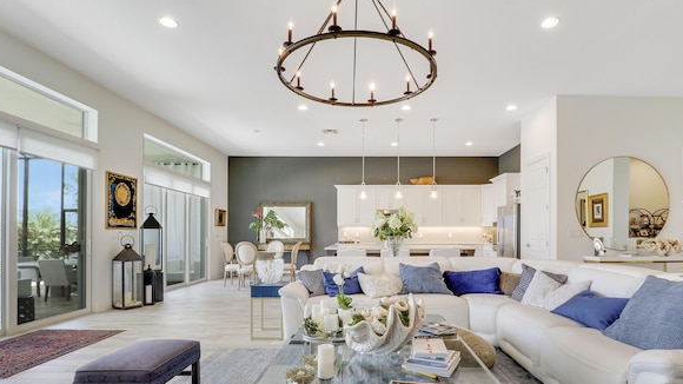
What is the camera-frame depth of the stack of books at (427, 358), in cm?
191.5
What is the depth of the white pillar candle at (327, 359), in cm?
182.6
